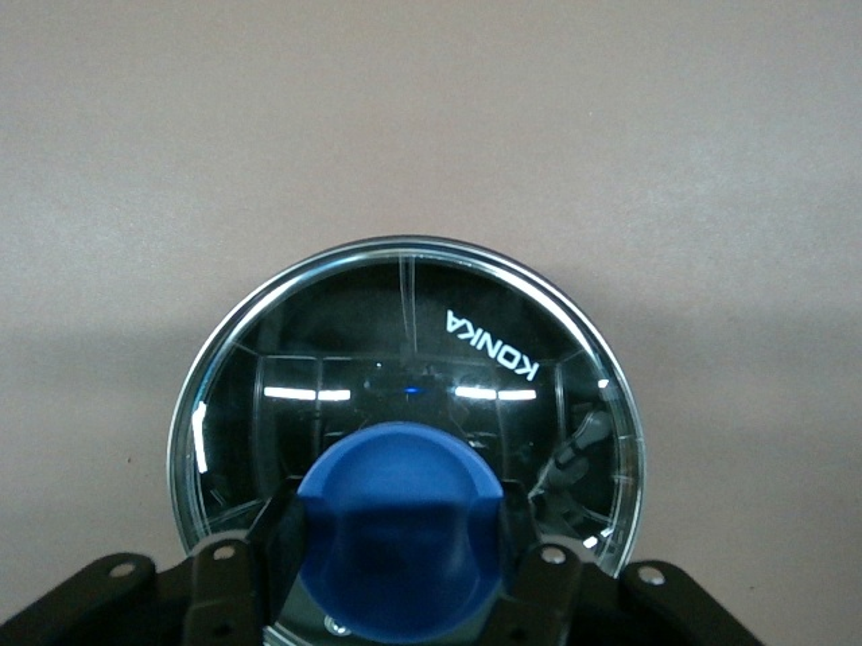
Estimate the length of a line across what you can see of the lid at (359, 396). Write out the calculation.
Actual span ~ 15.7 cm
Edge pixels: (184, 387), (636, 412)
Span in the image = sqrt((636 - 184)**2 + (412 - 387)**2) = 453 px
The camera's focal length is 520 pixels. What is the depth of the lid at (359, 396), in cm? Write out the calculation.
Depth = focal length * actual span / span in the image = 520 * 15.7 / 453 = 18.0 cm
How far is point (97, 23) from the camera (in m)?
0.258
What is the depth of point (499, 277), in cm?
17.9
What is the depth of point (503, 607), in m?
0.090
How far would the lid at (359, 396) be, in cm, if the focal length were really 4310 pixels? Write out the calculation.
Depth = focal length * actual span / span in the image = 4310 * 15.7 / 453 = 149.4 cm
